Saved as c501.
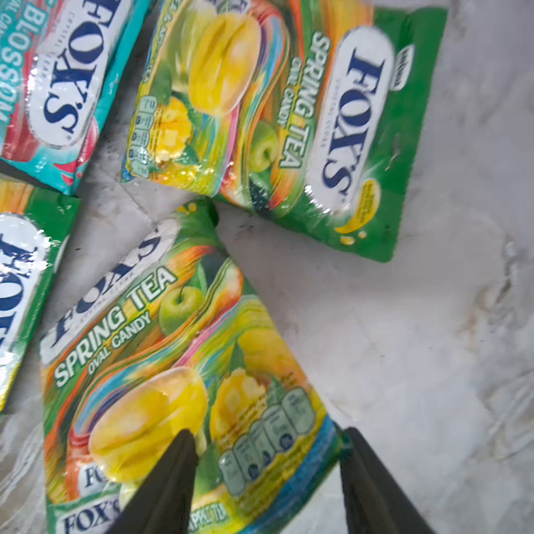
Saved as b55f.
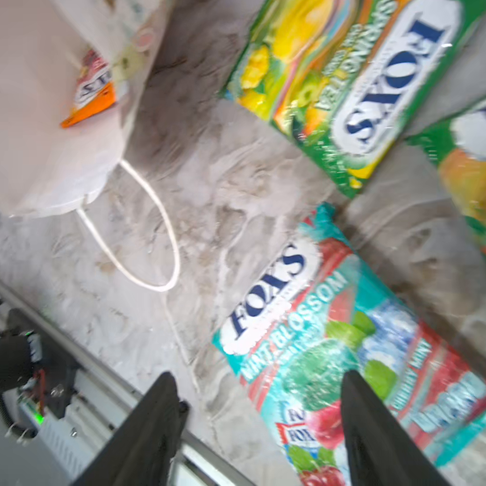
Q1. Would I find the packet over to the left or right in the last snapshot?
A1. Right

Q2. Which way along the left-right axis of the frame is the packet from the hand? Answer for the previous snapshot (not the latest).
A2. Left

